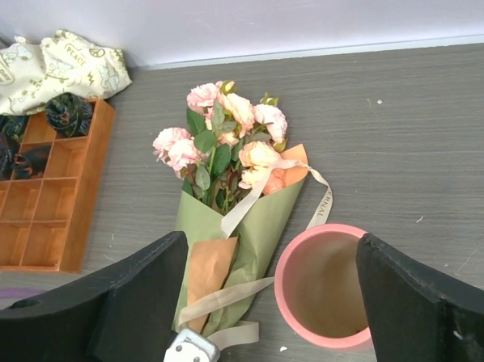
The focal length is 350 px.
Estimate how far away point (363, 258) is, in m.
0.137
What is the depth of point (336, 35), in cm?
62.9
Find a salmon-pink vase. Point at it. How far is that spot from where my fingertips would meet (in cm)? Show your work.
Where the fingertips would meet: at (268, 240), depth: about 14.9 cm
Salmon-pink vase: at (319, 299), depth: about 30.0 cm
Forward = object depth - fingertip depth = 30.0 - 14.9 = 15.1 cm
Right of the fingertips: about 4.0 cm
Down from the fingertips: about 6.9 cm
Total distance = sqrt(forward^2 + right^2 + down^2) = sqrt(15.1^2 + 4.0^2 + 6.9^2) = 17.1 cm
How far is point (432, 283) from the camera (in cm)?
8.9
